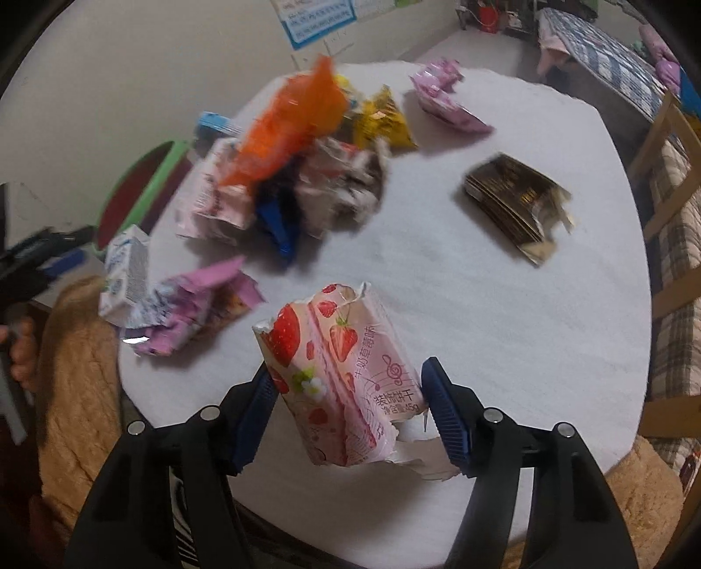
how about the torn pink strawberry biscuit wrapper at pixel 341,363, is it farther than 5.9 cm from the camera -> Yes
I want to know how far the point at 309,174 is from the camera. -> 15.0 cm
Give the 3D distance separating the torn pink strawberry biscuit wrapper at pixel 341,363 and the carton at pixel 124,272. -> 27.9 cm
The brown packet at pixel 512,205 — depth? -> 15.0 cm
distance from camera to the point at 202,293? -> 17.2 cm
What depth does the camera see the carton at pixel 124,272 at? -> 21.8 cm
